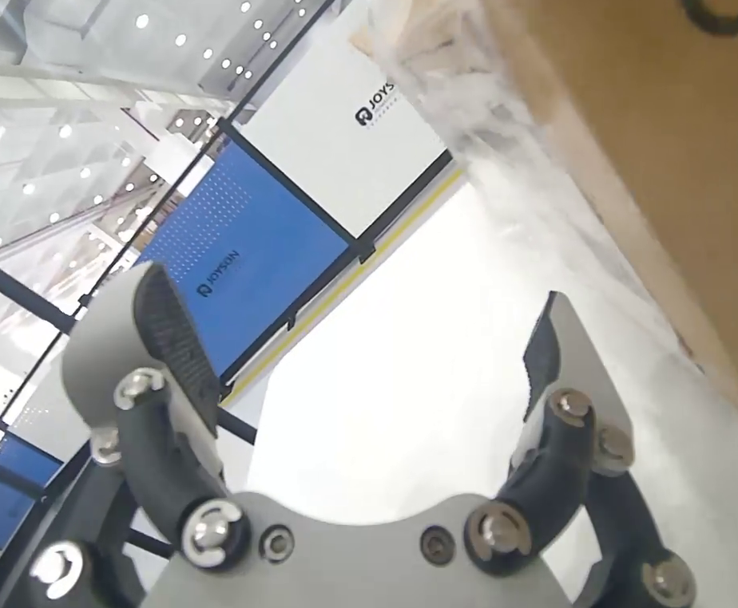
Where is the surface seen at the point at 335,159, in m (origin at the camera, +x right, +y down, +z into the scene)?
(-0.198, -0.857, 2.212)

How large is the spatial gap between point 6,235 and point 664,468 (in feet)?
22.05

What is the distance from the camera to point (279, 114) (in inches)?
81.15

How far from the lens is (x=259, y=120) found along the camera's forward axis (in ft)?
6.77

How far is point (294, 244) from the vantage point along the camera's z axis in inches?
94.90

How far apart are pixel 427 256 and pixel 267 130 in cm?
206.2

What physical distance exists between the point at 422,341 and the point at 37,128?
573.4 cm

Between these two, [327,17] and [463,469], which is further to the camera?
[327,17]

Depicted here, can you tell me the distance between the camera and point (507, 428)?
20.1 centimetres

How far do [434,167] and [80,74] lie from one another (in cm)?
476.8

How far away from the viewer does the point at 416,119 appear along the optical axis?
7.127 ft

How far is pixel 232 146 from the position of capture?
2108 mm

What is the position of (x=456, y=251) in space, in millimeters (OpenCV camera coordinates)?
(78, -46, 339)

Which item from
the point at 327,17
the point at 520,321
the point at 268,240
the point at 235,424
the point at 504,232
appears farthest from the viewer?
the point at 268,240

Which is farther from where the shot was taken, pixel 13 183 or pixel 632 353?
pixel 13 183

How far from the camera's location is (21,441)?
2714 mm

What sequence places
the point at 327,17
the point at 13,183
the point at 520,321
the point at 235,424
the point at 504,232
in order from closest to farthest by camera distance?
the point at 520,321 < the point at 504,232 < the point at 235,424 < the point at 327,17 < the point at 13,183

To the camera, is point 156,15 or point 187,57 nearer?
point 156,15

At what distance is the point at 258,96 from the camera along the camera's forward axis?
2.03 meters

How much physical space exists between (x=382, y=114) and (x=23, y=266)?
5328 mm

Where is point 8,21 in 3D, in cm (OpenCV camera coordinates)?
(-343.0, -266.1, 308.2)

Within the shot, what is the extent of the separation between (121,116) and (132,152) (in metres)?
0.53

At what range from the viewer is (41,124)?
13.092 feet
